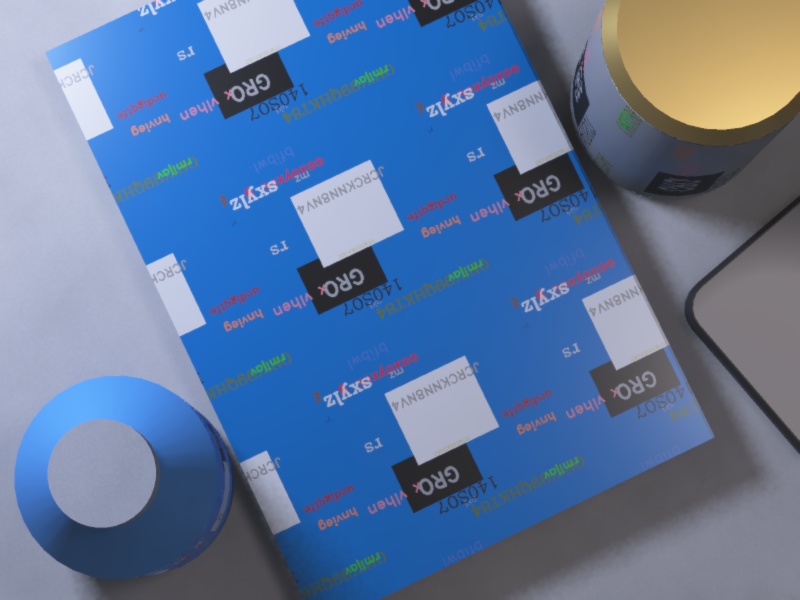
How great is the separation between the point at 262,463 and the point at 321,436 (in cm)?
2.1

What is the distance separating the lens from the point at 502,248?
815 mm

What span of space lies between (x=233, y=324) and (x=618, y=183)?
0.14 m

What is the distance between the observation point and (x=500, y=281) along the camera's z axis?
81.3 cm

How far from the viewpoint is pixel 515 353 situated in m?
0.81

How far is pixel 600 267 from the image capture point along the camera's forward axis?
2.671ft

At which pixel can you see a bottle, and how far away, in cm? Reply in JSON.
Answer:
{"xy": [123, 479], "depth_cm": 69.8}

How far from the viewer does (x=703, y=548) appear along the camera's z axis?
0.82 metres

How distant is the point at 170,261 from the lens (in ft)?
2.67

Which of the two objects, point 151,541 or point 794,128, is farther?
point 794,128

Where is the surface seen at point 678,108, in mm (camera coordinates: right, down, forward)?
(79, -54, 716)

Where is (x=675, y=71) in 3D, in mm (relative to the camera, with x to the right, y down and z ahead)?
(78, -65, 717)

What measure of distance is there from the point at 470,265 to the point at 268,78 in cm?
8.9

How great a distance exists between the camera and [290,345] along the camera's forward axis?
31.92 inches

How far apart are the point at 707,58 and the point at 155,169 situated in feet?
0.64

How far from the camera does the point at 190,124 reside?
2.681 ft

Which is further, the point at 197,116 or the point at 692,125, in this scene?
the point at 197,116
